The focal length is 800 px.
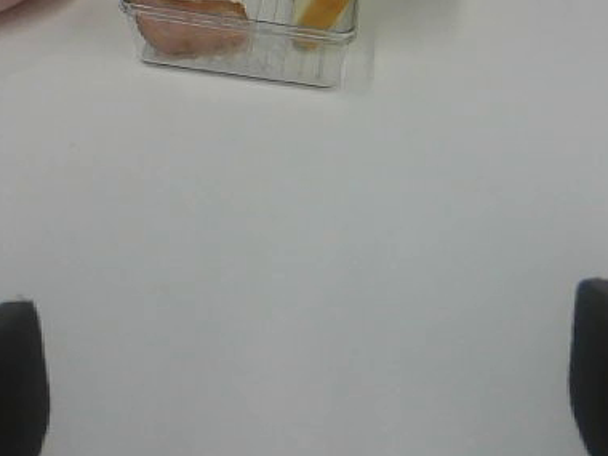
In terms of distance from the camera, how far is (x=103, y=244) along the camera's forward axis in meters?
0.399

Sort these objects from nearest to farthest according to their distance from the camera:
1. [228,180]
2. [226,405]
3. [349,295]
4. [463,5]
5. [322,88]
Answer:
[226,405] → [349,295] → [228,180] → [322,88] → [463,5]

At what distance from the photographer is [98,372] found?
36.5 centimetres

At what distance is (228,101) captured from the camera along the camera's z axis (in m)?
0.456

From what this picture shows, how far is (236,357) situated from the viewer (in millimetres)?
373

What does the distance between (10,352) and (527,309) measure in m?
0.327

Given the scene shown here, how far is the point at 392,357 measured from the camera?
37.8 centimetres

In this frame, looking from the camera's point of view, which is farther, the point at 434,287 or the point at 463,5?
the point at 463,5

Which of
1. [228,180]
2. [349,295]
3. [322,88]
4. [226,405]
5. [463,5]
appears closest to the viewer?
[226,405]

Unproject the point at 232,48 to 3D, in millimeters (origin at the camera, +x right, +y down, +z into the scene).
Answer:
(-41, -103, 453)

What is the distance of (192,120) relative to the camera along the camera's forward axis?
17.57 inches

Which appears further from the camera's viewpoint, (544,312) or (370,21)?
(370,21)

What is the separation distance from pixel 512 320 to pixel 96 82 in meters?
0.262

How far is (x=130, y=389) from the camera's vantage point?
36.1 cm

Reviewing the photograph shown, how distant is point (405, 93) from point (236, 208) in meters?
0.130

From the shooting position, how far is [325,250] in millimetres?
407

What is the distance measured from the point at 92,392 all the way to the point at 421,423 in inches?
5.68

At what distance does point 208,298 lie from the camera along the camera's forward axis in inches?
15.26

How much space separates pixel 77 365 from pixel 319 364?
108 mm

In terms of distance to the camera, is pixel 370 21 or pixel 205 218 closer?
pixel 205 218

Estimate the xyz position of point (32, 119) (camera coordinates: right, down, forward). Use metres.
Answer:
(-0.150, -0.060, 0.438)

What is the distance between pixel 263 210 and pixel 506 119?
15.7 centimetres

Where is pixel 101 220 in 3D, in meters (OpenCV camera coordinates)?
(-0.102, -0.004, 0.407)
